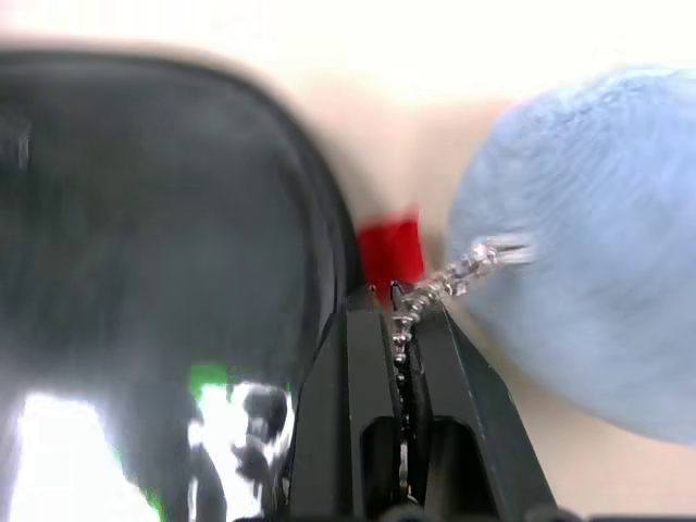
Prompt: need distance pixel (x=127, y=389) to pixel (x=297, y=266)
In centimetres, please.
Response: roughly 5.3 cm

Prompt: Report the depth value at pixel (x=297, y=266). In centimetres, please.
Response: roughly 11.0 cm

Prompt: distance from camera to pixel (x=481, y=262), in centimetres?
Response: roughly 8.1 cm

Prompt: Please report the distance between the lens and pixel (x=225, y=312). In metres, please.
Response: roughly 0.109 m

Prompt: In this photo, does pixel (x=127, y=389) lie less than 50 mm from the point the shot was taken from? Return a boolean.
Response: false

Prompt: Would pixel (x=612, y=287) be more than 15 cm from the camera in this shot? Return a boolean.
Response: false

